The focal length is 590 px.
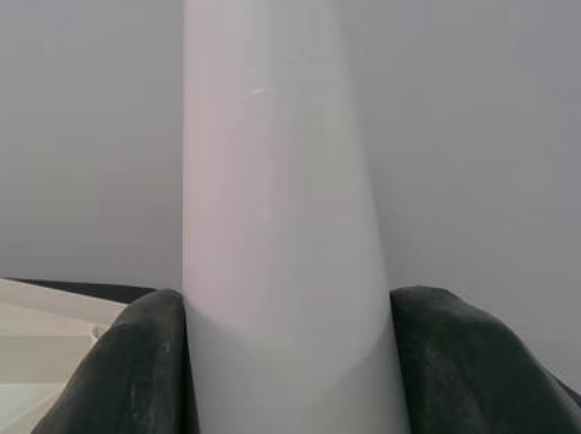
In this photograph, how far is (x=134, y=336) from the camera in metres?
0.07

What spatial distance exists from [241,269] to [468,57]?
1.800 feet

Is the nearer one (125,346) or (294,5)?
(125,346)

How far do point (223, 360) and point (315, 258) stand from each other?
0.063ft

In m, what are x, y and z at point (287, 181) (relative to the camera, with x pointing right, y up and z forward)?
(-0.001, 0.005, 0.086)

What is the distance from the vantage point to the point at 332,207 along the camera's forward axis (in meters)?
0.09

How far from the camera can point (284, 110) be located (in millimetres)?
91

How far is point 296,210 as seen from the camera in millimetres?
85

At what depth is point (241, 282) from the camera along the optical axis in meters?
0.08

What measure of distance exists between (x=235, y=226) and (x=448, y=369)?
3.5 centimetres

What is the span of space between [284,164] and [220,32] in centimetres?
2.9

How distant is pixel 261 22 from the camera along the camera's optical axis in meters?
0.10

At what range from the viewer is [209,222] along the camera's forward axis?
0.289 feet

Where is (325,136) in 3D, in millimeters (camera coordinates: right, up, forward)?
(5, 12, 91)

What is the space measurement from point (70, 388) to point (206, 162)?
41mm

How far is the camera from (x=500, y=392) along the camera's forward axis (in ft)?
0.21

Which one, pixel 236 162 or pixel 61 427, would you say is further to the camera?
pixel 236 162

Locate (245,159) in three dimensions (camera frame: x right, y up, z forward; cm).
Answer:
(-0.7, 0.9, 8.9)

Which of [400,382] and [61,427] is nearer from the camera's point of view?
[61,427]

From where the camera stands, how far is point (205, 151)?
0.304 feet
